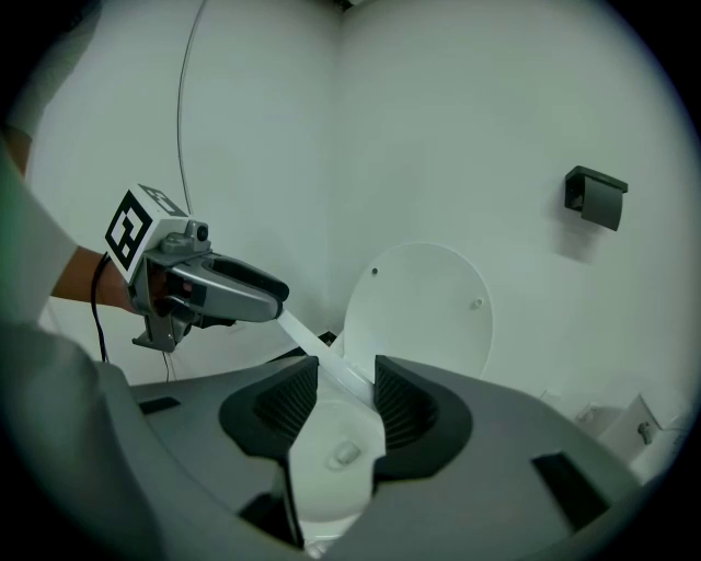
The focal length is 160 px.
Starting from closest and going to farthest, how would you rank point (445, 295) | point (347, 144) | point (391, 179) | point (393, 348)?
point (445, 295), point (393, 348), point (391, 179), point (347, 144)

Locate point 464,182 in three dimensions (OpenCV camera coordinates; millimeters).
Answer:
(386, -318, 443)

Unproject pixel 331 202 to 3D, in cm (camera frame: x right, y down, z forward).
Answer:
(-10.3, -42.8, 88.9)

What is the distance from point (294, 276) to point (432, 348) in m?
0.747

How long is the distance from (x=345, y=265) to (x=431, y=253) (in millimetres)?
611

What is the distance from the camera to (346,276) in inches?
36.57

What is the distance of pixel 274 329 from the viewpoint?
84.2cm

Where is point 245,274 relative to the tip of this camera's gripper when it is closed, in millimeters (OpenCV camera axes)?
(-118, -57, 74)

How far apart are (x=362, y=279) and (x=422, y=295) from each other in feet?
0.554

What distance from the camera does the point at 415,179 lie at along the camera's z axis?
557mm

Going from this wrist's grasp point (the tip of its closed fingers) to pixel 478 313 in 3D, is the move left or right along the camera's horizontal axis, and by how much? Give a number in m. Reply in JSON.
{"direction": "right", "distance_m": 0.255}

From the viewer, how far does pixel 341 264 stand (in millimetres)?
936

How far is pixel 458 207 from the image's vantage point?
1.582 feet

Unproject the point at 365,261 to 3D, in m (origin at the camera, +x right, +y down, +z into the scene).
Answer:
(0.078, -0.080, 0.817)

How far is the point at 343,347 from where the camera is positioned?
19.82 inches

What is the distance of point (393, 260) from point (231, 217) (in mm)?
655

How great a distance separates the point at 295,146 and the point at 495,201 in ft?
2.850

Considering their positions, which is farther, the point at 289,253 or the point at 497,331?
the point at 289,253

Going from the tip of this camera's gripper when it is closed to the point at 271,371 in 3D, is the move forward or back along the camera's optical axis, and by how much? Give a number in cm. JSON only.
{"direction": "back", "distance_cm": 3.7}

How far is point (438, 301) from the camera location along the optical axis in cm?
33.0

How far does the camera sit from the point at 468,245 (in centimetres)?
49.0

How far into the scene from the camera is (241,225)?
616mm

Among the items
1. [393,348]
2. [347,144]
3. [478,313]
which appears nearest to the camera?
[478,313]

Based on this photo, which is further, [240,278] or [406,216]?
[406,216]

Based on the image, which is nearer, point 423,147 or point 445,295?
point 445,295

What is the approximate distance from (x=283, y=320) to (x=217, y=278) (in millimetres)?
65

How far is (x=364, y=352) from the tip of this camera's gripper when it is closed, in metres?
0.392
